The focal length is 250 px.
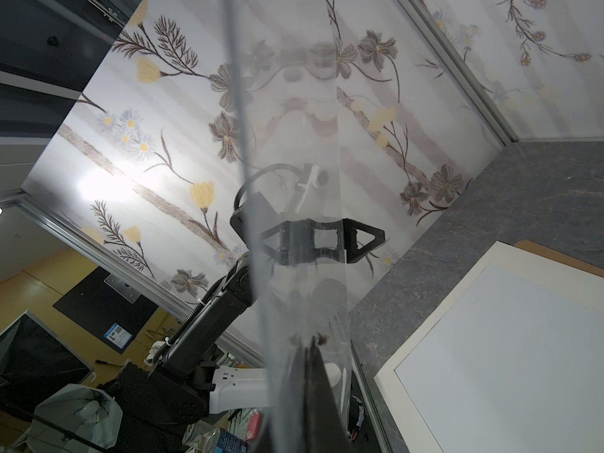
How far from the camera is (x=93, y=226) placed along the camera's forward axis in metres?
0.725

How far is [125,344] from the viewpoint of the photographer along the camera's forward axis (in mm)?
805

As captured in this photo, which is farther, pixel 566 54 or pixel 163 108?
pixel 163 108

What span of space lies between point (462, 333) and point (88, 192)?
96.2 cm

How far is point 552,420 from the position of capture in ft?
1.138

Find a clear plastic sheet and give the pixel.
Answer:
[295,195]

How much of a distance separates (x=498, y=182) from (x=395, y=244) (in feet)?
1.031

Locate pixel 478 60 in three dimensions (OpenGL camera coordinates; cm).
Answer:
(45.1, 39.6, -63.5)

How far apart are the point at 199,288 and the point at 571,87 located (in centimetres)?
103.7

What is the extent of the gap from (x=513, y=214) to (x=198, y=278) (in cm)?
85.2

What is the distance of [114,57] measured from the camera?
2.011 ft

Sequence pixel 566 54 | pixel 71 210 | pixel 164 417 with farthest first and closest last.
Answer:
pixel 71 210
pixel 566 54
pixel 164 417

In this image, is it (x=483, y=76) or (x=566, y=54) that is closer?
(x=566, y=54)

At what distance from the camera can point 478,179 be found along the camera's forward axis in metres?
0.740

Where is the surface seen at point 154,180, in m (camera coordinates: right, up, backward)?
(-0.409, 0.121, -0.709)

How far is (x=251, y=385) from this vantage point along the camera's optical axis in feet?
1.630

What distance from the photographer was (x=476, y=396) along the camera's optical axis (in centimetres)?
42.9

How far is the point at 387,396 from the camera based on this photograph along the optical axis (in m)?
0.553
